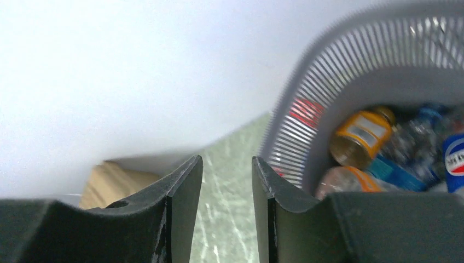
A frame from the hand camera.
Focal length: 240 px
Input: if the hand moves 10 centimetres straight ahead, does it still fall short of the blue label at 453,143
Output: No.
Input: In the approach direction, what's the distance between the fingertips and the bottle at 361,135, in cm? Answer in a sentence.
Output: Only counting the approach direction, the bottle at 361,135 is forward of the fingertip plane by 12.4 centimetres.
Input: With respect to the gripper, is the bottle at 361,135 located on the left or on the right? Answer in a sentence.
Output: To bring the tool in line with the bottle at 361,135, nudge it right.
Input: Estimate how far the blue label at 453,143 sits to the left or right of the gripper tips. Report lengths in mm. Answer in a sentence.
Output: With respect to the gripper tips, the lateral displacement of the blue label at 453,143 is 254 millimetres right.
